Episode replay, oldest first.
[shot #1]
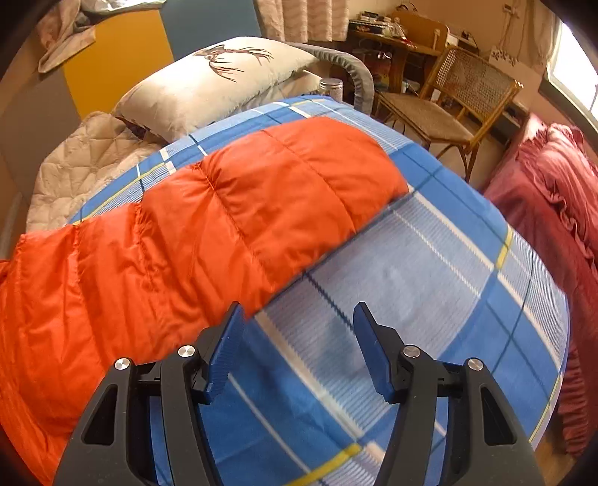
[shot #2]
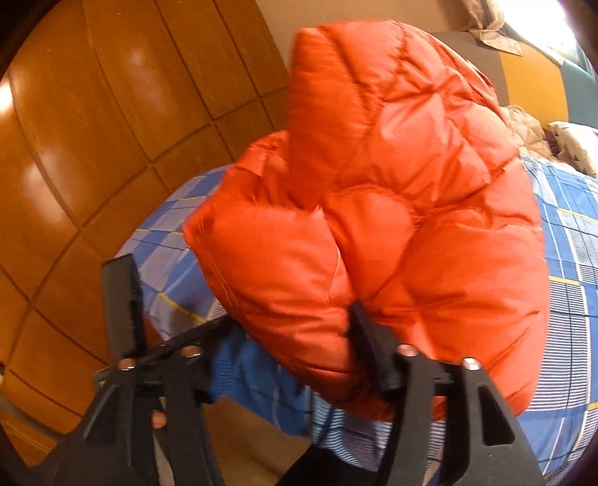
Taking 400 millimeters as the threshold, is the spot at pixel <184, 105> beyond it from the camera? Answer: yes
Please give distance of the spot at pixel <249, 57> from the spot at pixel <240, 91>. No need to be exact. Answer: ~241 millimeters
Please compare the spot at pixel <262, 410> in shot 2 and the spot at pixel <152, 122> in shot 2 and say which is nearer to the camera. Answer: the spot at pixel <262, 410> in shot 2
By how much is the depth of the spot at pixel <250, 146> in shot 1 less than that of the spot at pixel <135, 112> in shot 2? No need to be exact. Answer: 411 millimeters
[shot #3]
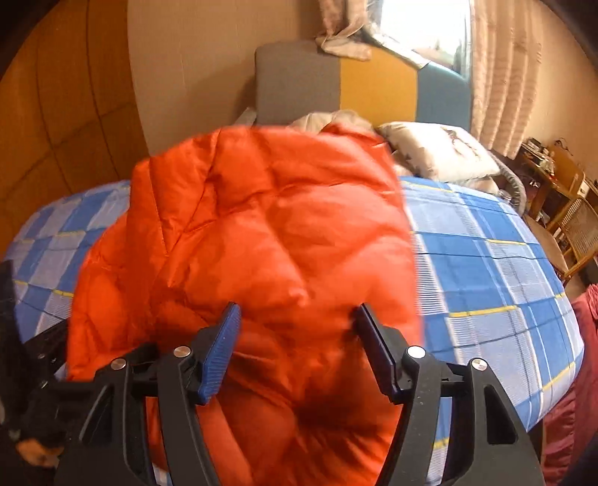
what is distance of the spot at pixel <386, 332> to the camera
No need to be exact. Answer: ~86 millimeters
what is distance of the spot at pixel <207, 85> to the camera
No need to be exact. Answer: ~1050 millimeters
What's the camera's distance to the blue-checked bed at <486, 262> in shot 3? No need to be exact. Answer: ~303 millimeters
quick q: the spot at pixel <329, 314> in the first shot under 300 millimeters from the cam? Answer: yes
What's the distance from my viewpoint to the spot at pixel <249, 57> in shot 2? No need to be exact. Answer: ~921 millimeters
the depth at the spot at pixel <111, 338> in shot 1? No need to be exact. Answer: ~108 millimeters
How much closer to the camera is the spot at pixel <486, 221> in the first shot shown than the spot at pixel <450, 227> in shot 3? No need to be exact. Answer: 179 millimeters
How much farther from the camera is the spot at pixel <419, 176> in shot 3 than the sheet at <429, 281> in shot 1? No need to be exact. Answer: 498 millimeters
